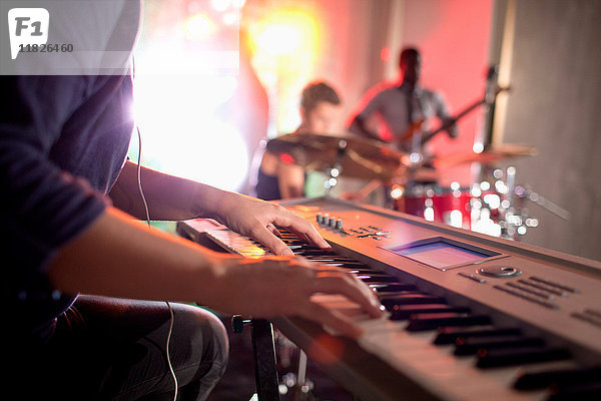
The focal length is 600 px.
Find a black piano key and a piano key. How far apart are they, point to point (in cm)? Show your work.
Black piano key: at (519, 356), depth: about 53.3 cm
Piano key: at (494, 343), depth: about 54.7 cm
Difference across the image: about 2.0 cm
Depth difference = 54.7 - 53.3 = 1.4 cm
Straight-line distance = sqrt(difference across the image^2 + depth difference^2) = sqrt(2.0^2 + 1.4^2) = 2.4 cm
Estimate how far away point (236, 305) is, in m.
0.57
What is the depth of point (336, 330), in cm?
56.3
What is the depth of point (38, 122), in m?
0.54
